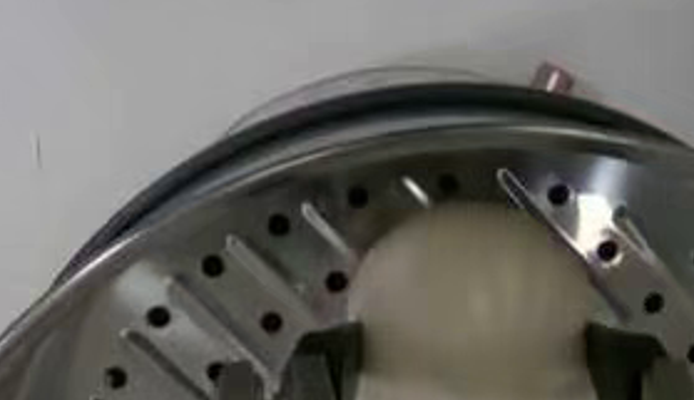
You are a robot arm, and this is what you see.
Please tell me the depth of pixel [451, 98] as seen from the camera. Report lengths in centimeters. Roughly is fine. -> around 19 cm
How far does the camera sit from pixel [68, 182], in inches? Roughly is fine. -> around 15 in
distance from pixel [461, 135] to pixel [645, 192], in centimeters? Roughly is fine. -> around 10 cm
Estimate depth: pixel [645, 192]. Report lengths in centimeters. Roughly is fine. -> around 25 cm
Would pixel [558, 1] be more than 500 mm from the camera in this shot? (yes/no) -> no
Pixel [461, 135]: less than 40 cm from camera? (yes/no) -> yes
